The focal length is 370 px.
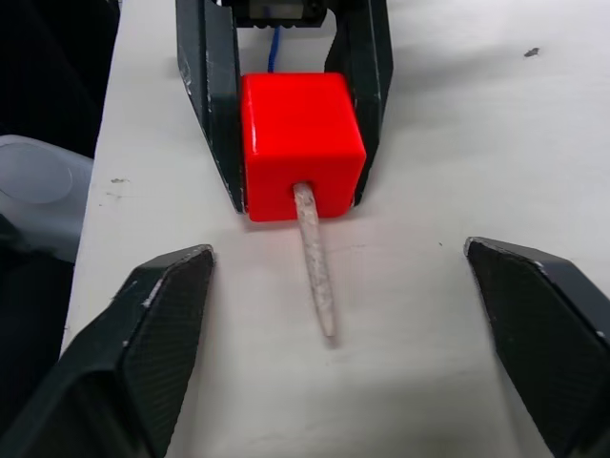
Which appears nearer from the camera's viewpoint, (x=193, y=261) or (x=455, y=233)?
(x=193, y=261)

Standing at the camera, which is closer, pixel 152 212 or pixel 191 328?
pixel 191 328

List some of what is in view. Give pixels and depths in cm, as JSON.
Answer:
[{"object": "red block", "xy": [301, 143], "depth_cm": 9.2}]

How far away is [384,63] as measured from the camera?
10.3 cm

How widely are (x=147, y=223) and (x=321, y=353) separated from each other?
0.06 m

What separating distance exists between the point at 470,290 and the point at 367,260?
28 millimetres

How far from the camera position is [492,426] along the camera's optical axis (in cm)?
8.2

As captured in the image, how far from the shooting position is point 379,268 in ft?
0.33

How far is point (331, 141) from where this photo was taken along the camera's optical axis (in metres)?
0.09

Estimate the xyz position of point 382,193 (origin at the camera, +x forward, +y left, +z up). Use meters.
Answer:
(0.112, -0.023, 0.010)

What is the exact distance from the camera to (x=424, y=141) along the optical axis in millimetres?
120

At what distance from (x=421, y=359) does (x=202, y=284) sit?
0.184 ft

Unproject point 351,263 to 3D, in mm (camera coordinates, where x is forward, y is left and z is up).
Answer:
(102, -13, -10)

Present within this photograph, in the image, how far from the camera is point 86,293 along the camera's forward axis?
0.316 feet

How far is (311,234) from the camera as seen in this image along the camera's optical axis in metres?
0.09

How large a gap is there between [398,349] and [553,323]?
0.04 metres

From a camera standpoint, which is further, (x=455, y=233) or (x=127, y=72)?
(x=127, y=72)

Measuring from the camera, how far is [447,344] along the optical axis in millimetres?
92
